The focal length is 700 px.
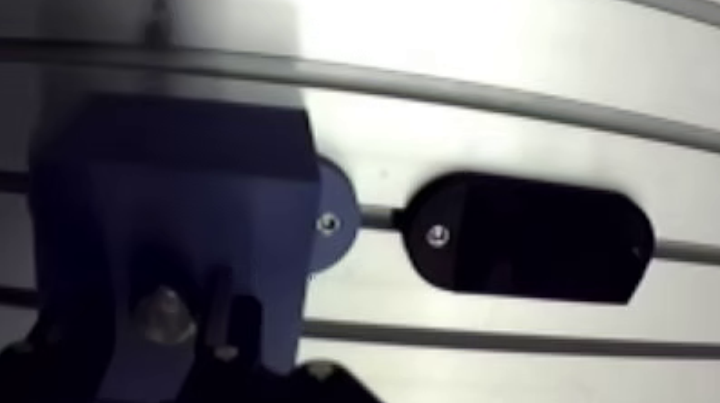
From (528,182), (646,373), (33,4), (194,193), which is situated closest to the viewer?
(194,193)

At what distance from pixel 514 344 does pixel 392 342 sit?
0.054 metres

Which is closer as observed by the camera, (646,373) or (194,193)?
(194,193)

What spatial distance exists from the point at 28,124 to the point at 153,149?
3.13 inches

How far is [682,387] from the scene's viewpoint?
1.017 ft

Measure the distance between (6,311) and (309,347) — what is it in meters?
0.126

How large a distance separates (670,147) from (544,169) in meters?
0.056

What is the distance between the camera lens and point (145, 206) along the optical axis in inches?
6.62

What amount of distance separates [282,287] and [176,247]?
0.095ft

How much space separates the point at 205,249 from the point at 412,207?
0.097 m

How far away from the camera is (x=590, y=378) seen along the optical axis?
299mm

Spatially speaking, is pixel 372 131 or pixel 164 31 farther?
pixel 372 131

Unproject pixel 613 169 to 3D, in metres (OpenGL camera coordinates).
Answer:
(0.099, 0.013, -0.258)

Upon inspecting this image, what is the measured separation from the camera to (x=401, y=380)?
286 millimetres

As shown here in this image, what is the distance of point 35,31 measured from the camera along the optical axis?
0.697 ft

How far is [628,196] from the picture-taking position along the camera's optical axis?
0.865 feet

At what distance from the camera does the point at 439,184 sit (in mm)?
249

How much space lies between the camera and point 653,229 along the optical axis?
271 millimetres

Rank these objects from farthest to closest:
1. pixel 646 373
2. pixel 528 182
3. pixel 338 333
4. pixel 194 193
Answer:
pixel 646 373 → pixel 338 333 → pixel 528 182 → pixel 194 193

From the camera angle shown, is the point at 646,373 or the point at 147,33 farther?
the point at 646,373

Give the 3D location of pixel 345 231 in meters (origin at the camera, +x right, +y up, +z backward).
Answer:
(-0.005, -0.010, -0.244)

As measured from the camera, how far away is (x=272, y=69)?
0.771 feet

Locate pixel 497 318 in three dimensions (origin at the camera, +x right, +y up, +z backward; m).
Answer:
(0.057, -0.047, -0.279)
